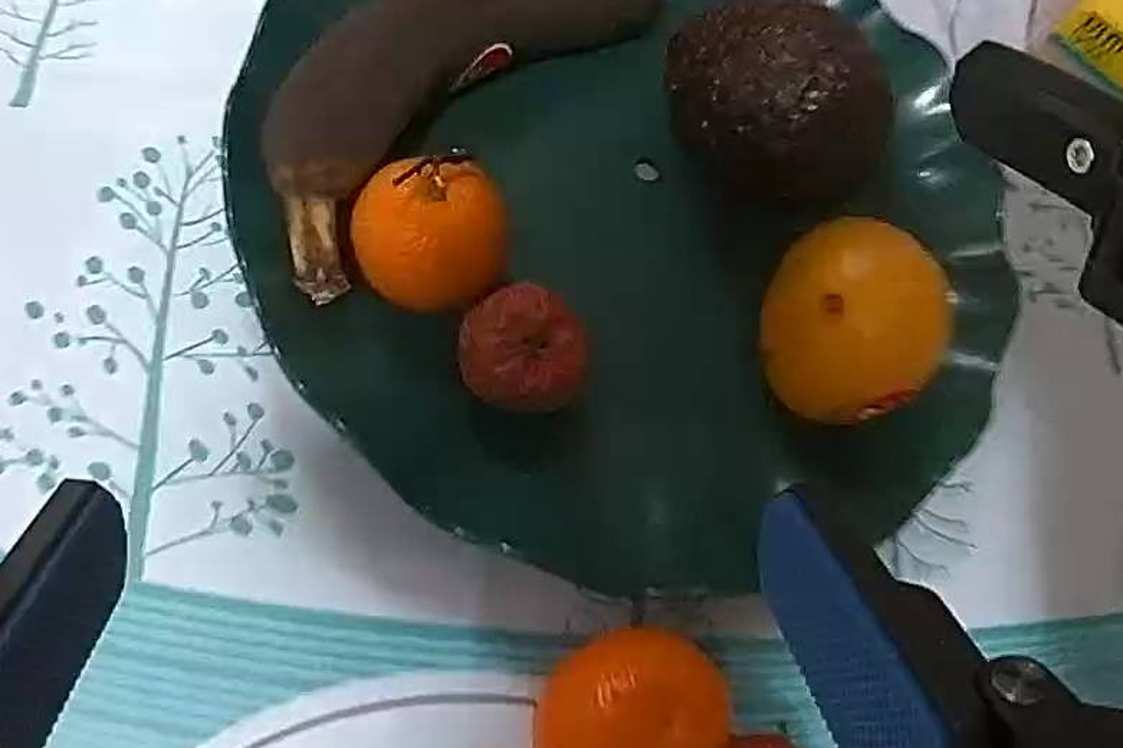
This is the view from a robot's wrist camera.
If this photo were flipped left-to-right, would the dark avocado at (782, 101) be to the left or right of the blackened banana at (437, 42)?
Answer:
left
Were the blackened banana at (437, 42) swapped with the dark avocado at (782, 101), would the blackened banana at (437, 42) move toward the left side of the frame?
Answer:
no
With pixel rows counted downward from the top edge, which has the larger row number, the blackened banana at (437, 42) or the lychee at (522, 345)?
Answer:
the lychee
